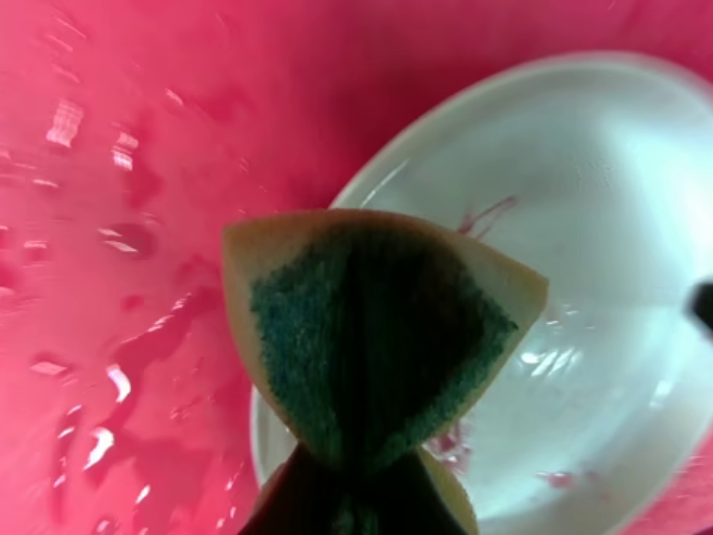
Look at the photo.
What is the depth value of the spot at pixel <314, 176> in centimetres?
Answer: 12.7
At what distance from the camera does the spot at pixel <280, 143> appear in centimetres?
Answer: 12.2
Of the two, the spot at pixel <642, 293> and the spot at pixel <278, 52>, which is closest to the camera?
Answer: spot at pixel <278, 52>
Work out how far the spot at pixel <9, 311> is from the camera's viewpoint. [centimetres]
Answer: 11.4
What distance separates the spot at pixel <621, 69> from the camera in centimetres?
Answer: 14.0
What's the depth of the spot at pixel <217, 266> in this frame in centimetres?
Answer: 12.7
